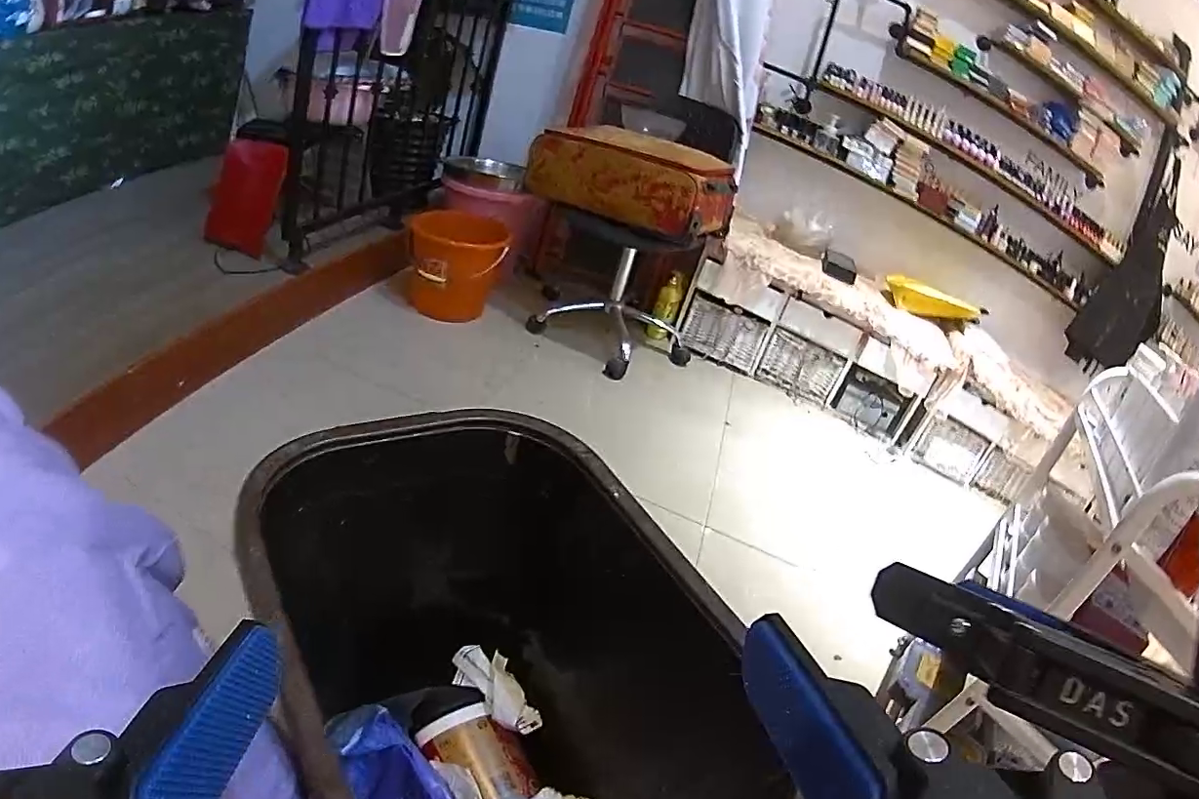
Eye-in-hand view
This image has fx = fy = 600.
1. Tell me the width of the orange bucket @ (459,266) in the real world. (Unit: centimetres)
Probably around 27.2 cm.
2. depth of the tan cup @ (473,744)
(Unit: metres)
It's about 0.422 m away.
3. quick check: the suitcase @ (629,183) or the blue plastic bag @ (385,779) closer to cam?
Pretty sure it's the blue plastic bag.
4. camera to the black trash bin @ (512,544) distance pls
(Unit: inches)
16.1 in or so.
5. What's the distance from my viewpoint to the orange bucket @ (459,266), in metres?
The camera is 1.598 m from the orange bucket @ (459,266).
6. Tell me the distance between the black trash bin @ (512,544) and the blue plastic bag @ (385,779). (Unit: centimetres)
Somewhere around 19.7 cm.
